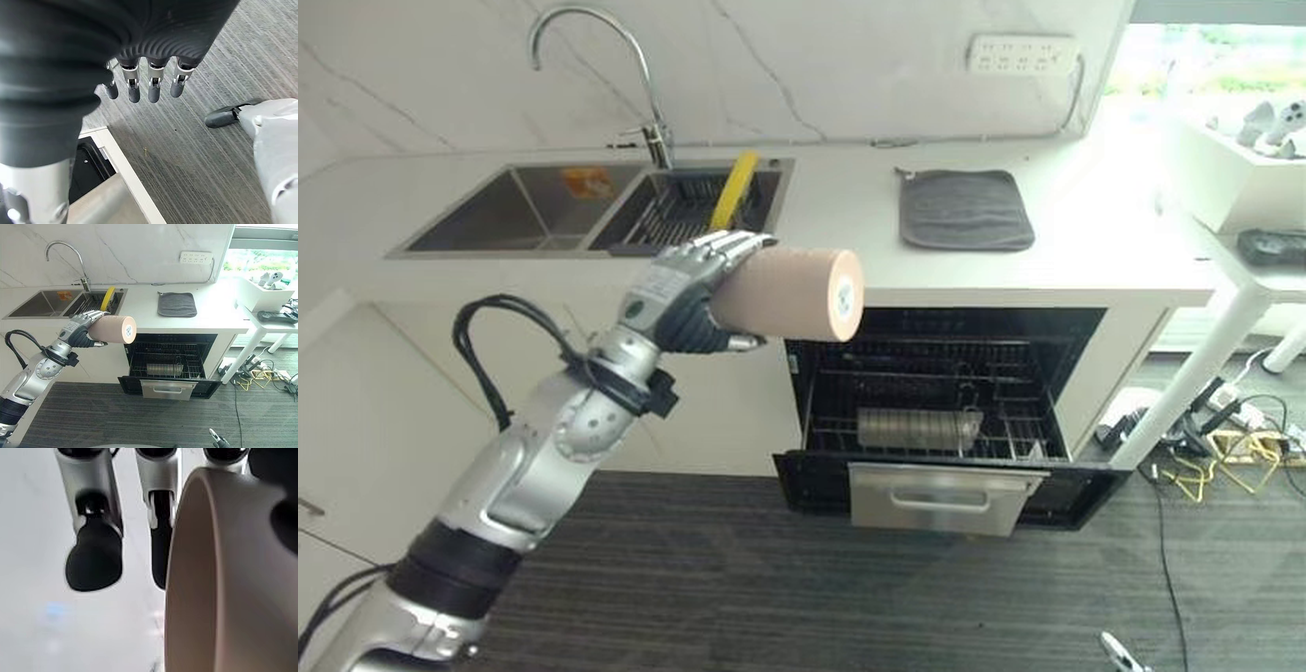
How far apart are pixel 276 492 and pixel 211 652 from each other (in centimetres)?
8.0

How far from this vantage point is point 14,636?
0.828 m

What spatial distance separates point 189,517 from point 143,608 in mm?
821

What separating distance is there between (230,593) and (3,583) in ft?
2.742

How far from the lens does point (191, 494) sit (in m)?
0.128

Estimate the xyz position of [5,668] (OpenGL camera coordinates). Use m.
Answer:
(-0.306, -0.235, -0.808)

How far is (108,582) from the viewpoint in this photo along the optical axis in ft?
0.416

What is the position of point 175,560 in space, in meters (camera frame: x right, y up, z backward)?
(0.010, 0.000, -0.149)

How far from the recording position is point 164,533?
0.504 ft

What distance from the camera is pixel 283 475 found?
60mm

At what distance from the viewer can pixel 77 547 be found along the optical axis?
12.7 cm

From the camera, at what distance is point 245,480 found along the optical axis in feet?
0.325

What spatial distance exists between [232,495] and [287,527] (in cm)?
3.3

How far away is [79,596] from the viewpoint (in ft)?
2.940

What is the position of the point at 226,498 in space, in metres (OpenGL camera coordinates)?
(0.020, 0.016, -0.092)

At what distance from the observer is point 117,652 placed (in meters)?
0.896
